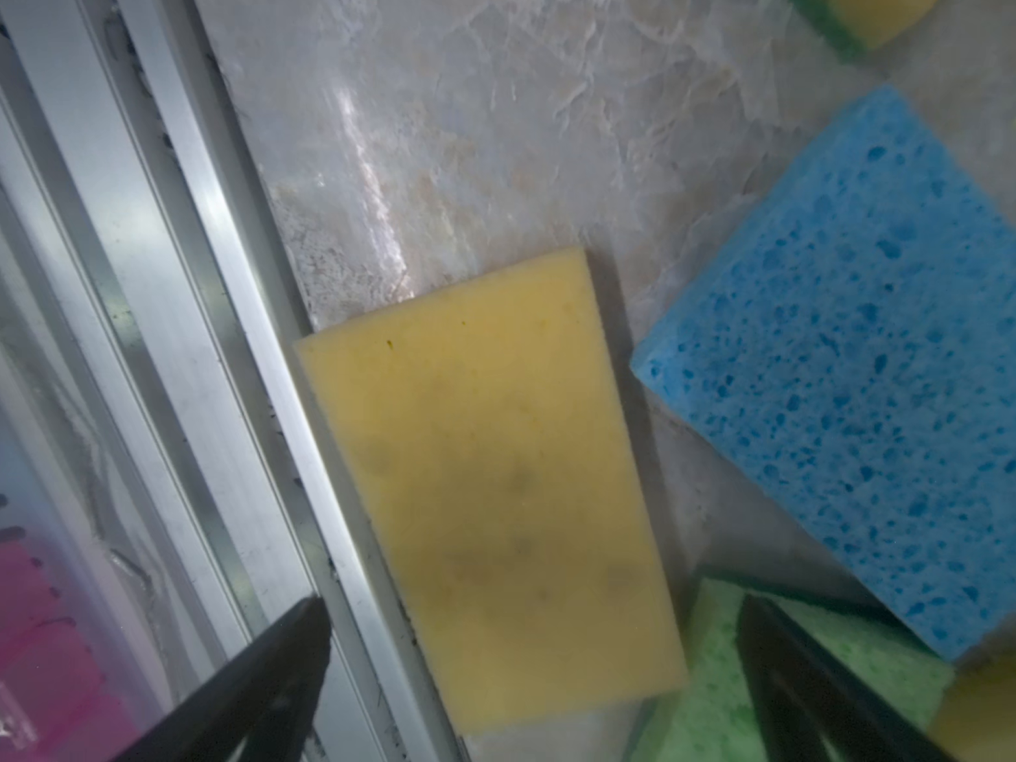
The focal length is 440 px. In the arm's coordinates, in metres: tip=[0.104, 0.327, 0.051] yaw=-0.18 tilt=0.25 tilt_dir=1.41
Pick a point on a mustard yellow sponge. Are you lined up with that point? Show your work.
Mustard yellow sponge: at (490, 488)
Where the gripper would land: (543, 551)
Gap right in the image ≈ -0.014 m
Gap up in the image ≈ 0.017 m
Image right, in the arm's axes = (cos(yaw), sin(yaw)) = (cos(-0.18), sin(-0.18)) = (0.984, -0.179)
Image up, in the arm's axes = (-sin(yaw), cos(yaw)) = (0.179, 0.984)
Move = gap right × image right + gap up × image up = -0.014 × (0.984, -0.179) + 0.017 × (0.179, 0.984) = (-0.011, 0.019) m
New position = tip + move = (0.104, 0.327) + (-0.011, 0.019) = (0.093, 0.346) m
Length of the move = √((-0.011)² + 0.019²) = 0.022 m
Lined up (within 0.02 m)? 0.022 ≥ 0.02, so no
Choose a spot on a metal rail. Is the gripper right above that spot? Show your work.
Metal rail: at (247, 361)
Where the gripper would land: (543, 551)
Gap right in the image ≈ -0.086 m
Gap up in the image ≈ 0.045 m
Image right, in the arm's axes = (cos(yaw), sin(yaw)) = (cos(-0.18), sin(-0.18)) = (0.984, -0.179)
Image up, in the arm's axes = (-sin(yaw), cos(yaw)) = (0.179, 0.984)
Move = gap right × image right + gap up × image up = -0.086 × (0.984, -0.179) + 0.045 × (0.179, 0.984) = (-0.077, 0.060) m
New position = tip + move = (0.104, 0.327) + (-0.077, 0.060) = (0.027, 0.387) m
Length of the move = √((-0.077)² + 0.060²) = 0.098 m
Lined up (within 0.02 m)? 0.098 ≥ 0.02, so no
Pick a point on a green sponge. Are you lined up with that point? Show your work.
Green sponge: at (691, 705)
Where the gripper would land: (543, 551)
Gap right in the image ≈ 0.044 m
Gap up in the image ≈ -0.049 m
Image right, in the arm's axes = (cos(yaw), sin(yaw)) = (cos(-0.18), sin(-0.18)) = (0.984, -0.179)
Image up, in the arm's axes = (-sin(yaw), cos(yaw)) = (0.179, 0.984)
Move = gap right × image right + gap up × image up = 0.044 × (0.984, -0.179) + (-0.049) × (0.179, 0.984) = (0.035, -0.056) m
New position = tip + move = (0.104, 0.327) + (0.035, -0.056) = (0.139, 0.271) m
Length of the move = √(0.035² + (-0.056)²) = 0.066 m
Lined up (within 0.02 m)? 0.066 ≥ 0.02, so no
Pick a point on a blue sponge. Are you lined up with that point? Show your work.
Blue sponge: at (888, 387)
Where the gripper would land: (543, 551)
Gap right in the image ≈ 0.087 m
Gap up in the image ≈ 0.043 m
Image right, in the arm's axes = (cos(yaw), sin(yaw)) = (cos(-0.18), sin(-0.18)) = (0.984, -0.179)
Image up, in the arm's axes = (-sin(yaw), cos(yaw)) = (0.179, 0.984)
Move = gap right × image right + gap up × image up = 0.087 × (0.984, -0.179) + 0.043 × (0.179, 0.984) = (0.093, 0.027) m
New position = tip + move = (0.104, 0.327) + (0.093, 0.027) = (0.197, 0.354) m
Length of the move = √(0.093² + 0.027²) = 0.097 m
Lined up (within 0.02 m)? 0.097 ≥ 0.02, so no
